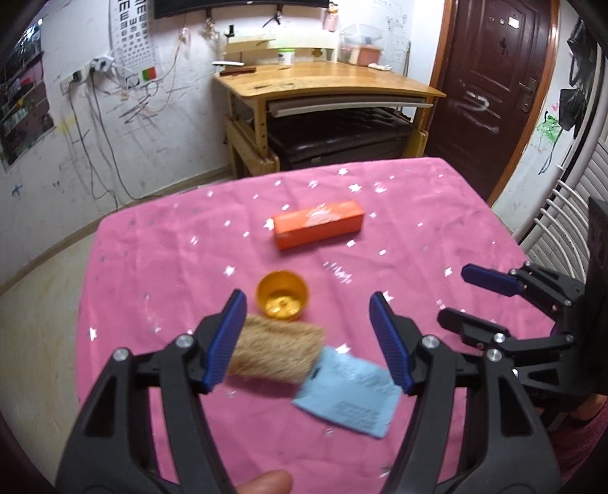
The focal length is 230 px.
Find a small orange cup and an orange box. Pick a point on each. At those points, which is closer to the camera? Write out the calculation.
Small orange cup: at (282, 300), depth ≈ 19.2 cm
Orange box: at (318, 224), depth ≈ 22.0 cm
Comparison: 19.2 < 22.0
Answer: small orange cup
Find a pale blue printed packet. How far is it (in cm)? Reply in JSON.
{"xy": [352, 395], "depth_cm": 13.5}
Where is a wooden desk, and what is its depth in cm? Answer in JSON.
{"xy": [327, 82], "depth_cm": 74.1}
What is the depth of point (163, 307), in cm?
17.8
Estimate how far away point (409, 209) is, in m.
0.28
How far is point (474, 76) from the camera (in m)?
1.07
